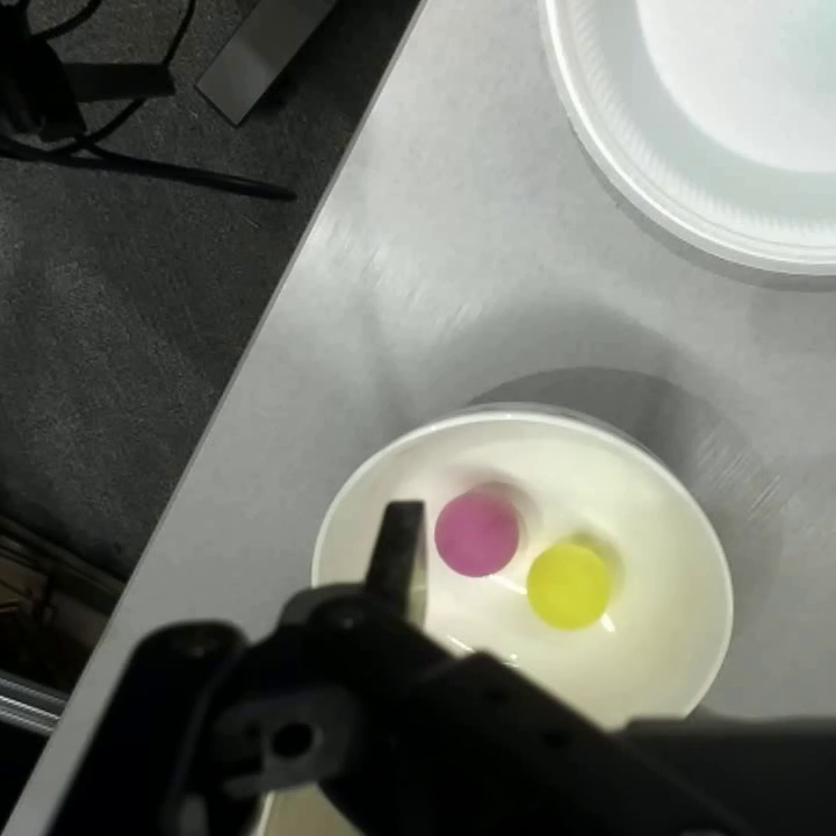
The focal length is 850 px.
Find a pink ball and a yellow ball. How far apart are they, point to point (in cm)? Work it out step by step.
Pink ball: pixel (475, 520), depth ≈ 39.8 cm
Yellow ball: pixel (568, 582), depth ≈ 39.4 cm
Difference in the image plane ≈ 5.1 cm
Depth difference = 39.8 − 39.4 = 0.4 cm
Distance = √(difference in the image plane² + depth difference²) = √(5.1² + 0.4²) = 5.1 cm
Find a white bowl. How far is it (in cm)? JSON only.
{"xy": [629, 665], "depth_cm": 40.0}
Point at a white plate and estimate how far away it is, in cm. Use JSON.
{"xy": [826, 149], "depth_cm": 34.3}
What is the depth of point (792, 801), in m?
0.09
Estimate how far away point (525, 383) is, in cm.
40.1
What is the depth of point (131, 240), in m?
1.23
